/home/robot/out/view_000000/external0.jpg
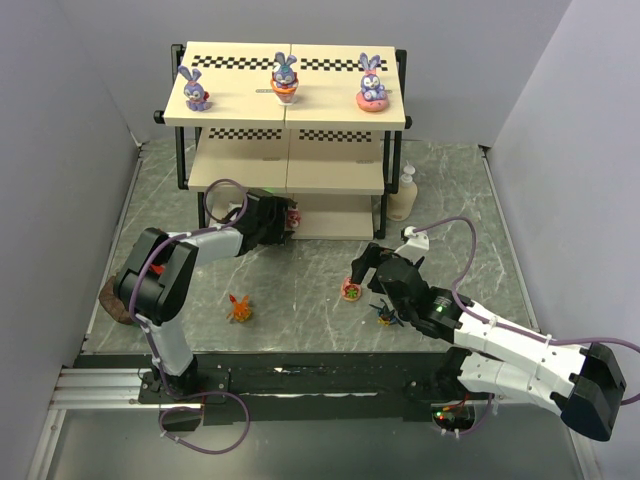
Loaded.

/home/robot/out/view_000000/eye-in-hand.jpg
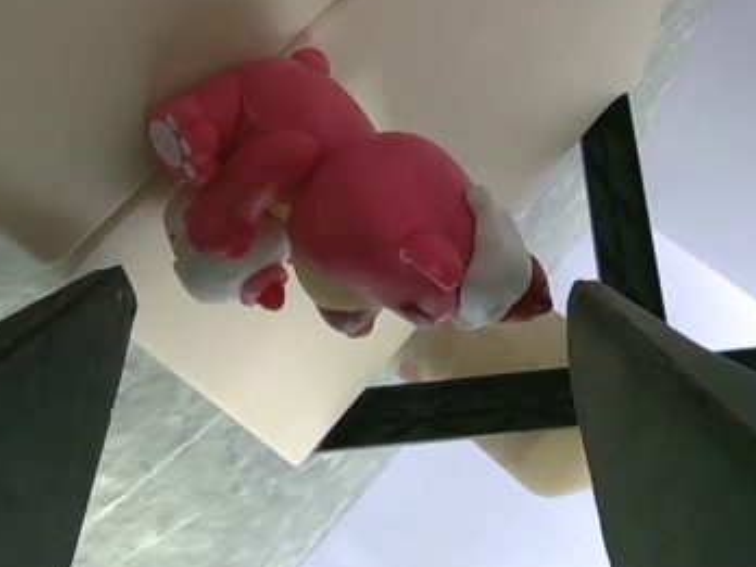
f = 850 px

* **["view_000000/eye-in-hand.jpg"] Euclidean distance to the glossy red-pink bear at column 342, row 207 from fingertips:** 2.0 cm
